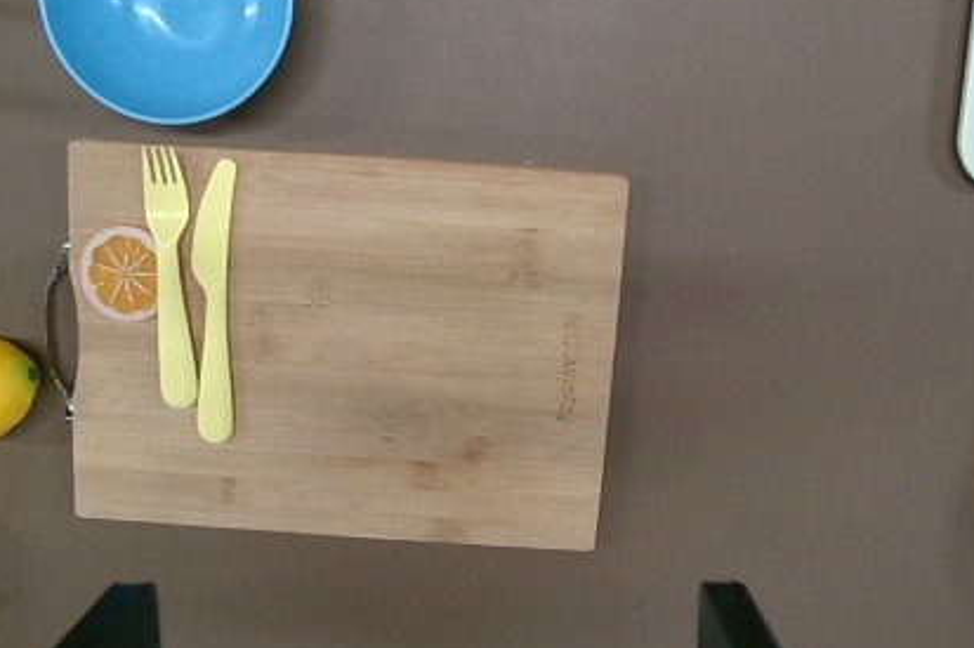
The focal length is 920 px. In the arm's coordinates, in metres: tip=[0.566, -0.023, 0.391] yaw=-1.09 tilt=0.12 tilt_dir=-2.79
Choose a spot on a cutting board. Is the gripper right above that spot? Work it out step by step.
Cutting board: pixel (425, 305)
Going straight down, the gripper lands at: (480, 228)
Error right in the picture ~ -0.034 m
Error up in the picture ~ -0.045 m
Picture right, in the arm's axes = (cos(yaw), sin(yaw)) = (cos(-1.09), sin(-1.09)) = (0.462, -0.887)
Picture up, in the arm's axes = (-sin(yaw), cos(yaw)) = (0.887, 0.462)
Move = error right * picture right + error up * picture up = -0.034 * (0.462, -0.887) + (-0.045) * (0.887, 0.462) = (-0.056, 0.009) m
Goal = tip + move = (0.566, -0.023) + (-0.056, 0.009) = (0.510, -0.014) m
Distance to move = sqrt((-0.056)**2 + 0.009**2) = 0.057 m
Lined up (within 0.02 m)? 0.057 >= 0.02, so no
